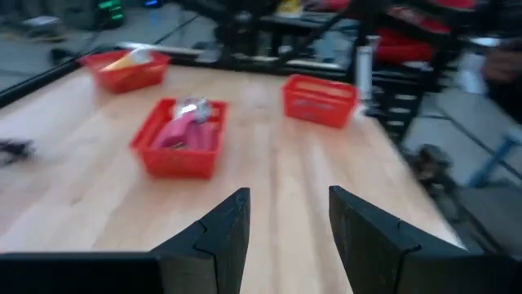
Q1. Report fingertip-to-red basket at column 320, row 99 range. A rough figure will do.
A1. 44 centimetres.

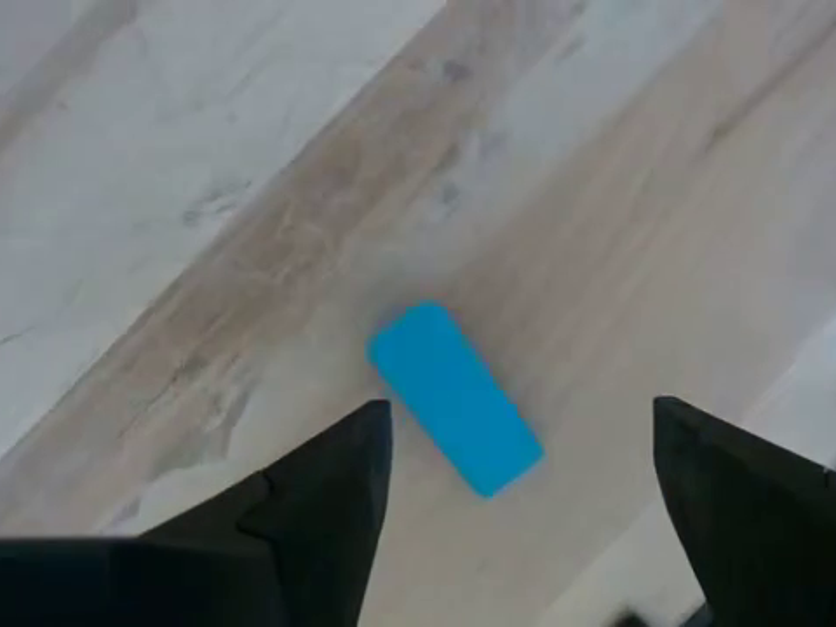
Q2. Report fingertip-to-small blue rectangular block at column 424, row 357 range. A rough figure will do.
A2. 5 centimetres.

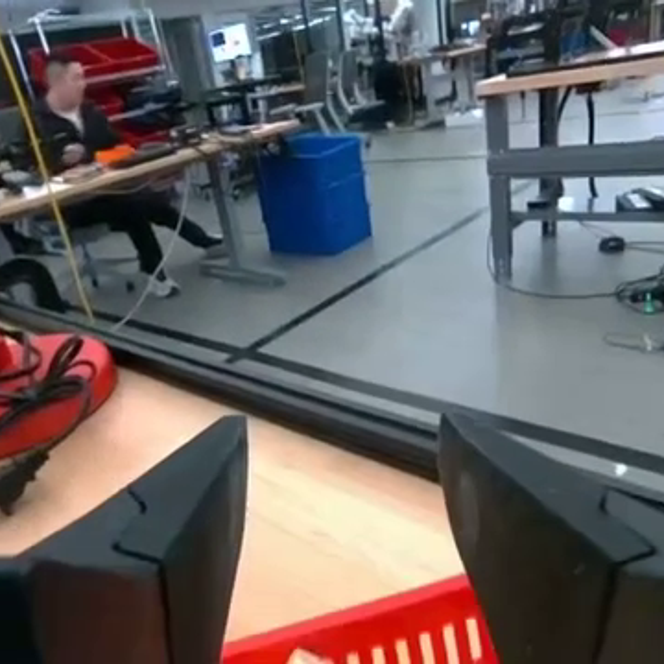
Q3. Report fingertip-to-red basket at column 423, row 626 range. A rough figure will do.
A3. 9 centimetres.

